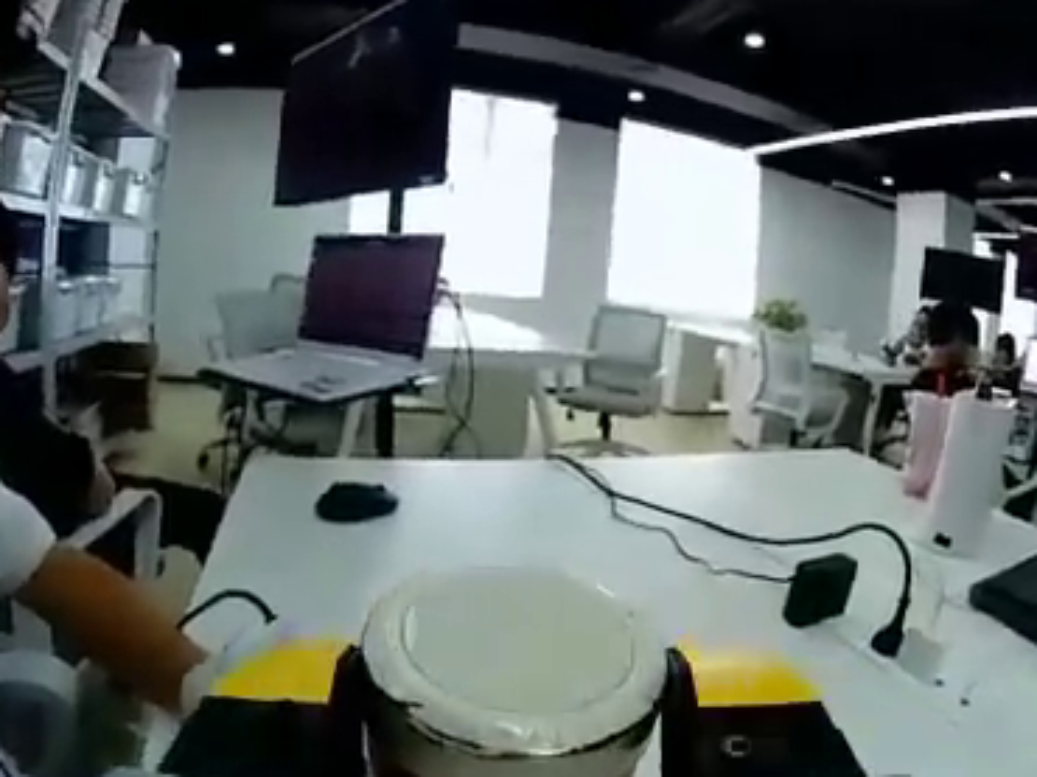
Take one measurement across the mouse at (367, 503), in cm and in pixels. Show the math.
Physical size ≈ 9.3 cm
Opposite edges: (318, 503), (396, 503)
Apparent size = 396 - 318 = 78 px
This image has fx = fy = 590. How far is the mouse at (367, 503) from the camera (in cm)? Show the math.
Depth = focal length × physical size / apparent size = 590 × 9.3 / 78 = 70.3 cm
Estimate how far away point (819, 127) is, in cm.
415.1
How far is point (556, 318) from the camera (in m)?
4.94
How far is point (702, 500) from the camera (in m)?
0.82
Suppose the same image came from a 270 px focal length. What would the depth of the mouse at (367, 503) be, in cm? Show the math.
Depth = focal length × physical size / apparent size = 270 × 9.3 / 78 = 32.2 cm
